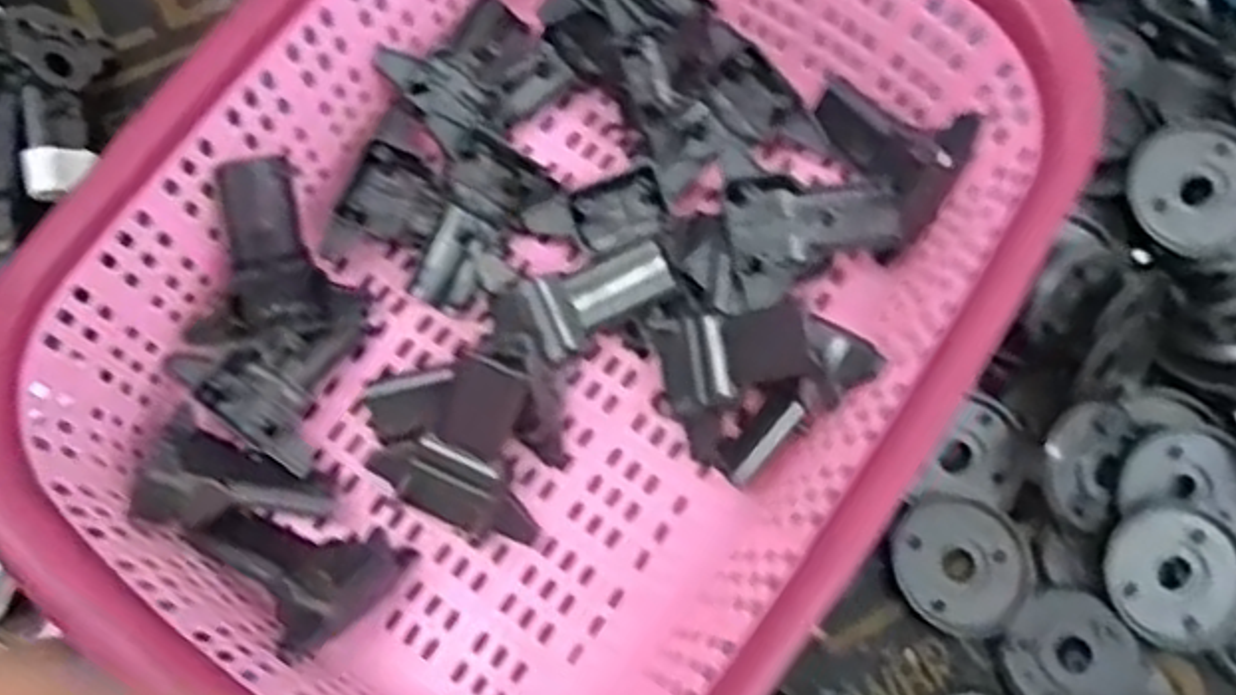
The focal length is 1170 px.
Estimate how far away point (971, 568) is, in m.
0.367
